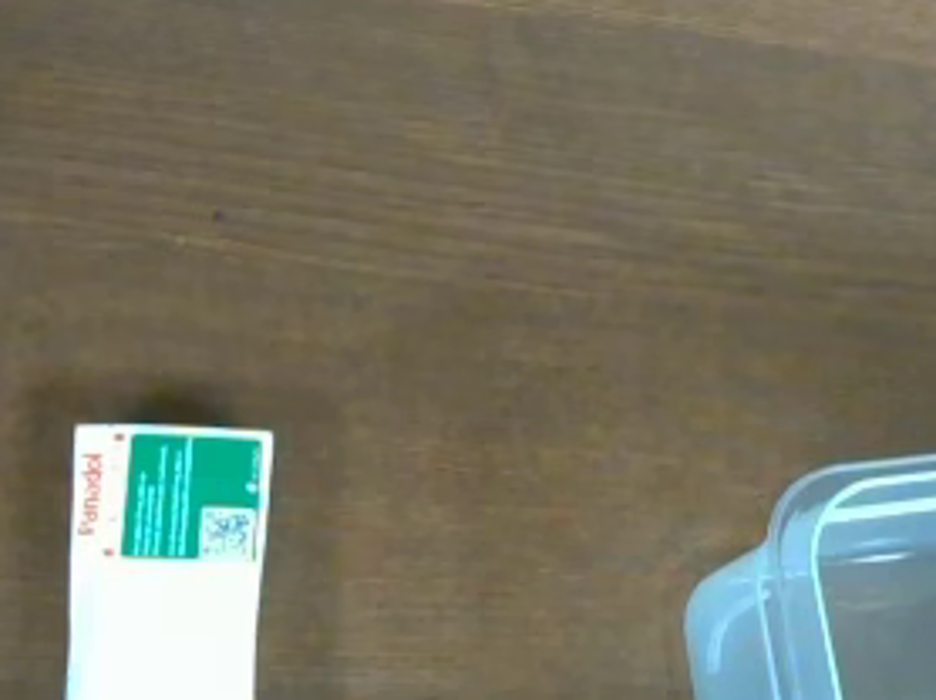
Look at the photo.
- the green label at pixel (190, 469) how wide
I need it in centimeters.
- Approximately 3 centimeters.
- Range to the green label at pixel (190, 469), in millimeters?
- Looks like 284 millimeters.
